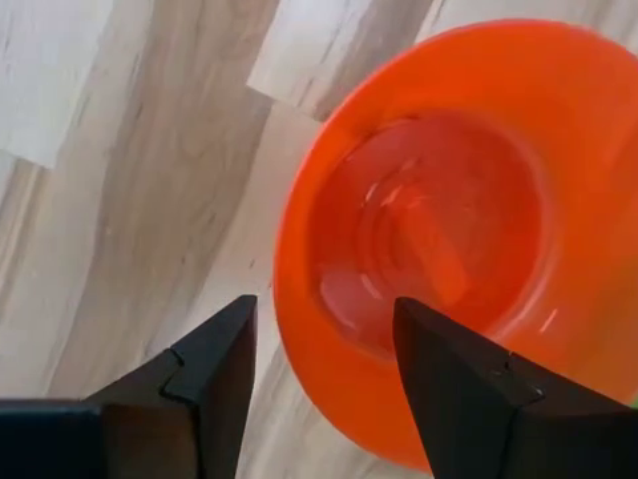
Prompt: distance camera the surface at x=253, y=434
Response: 0.163 metres

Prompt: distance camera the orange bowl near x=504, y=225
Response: 0.164 metres

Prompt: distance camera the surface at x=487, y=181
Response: 0.158 metres

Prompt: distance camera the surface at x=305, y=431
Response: 0.167 metres

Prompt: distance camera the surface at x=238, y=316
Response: 0.092 metres

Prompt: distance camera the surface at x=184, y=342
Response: 0.077 metres

